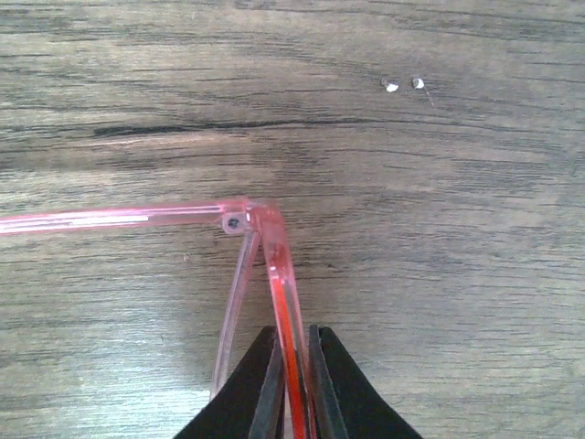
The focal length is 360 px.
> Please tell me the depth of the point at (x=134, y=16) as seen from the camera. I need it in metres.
0.093 m.
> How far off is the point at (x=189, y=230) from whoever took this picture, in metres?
0.101 m.
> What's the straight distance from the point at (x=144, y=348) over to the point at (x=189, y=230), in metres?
0.037 m.
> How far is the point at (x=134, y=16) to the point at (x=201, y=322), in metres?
0.086 m.
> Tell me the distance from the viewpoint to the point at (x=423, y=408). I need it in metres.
0.112 m.
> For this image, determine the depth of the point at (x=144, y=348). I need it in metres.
0.103 m.
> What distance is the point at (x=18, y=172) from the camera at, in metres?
0.096 m.
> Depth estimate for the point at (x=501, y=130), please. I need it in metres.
0.104 m.
